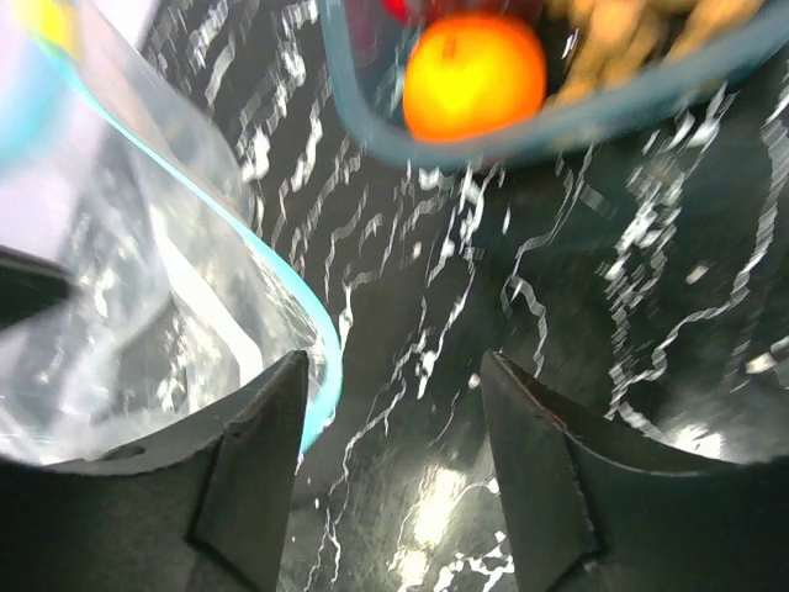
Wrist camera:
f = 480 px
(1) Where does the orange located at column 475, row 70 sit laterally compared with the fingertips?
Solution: It comes to 1.5 inches right.
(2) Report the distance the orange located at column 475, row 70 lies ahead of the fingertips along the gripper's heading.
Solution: Something like 6.1 inches.
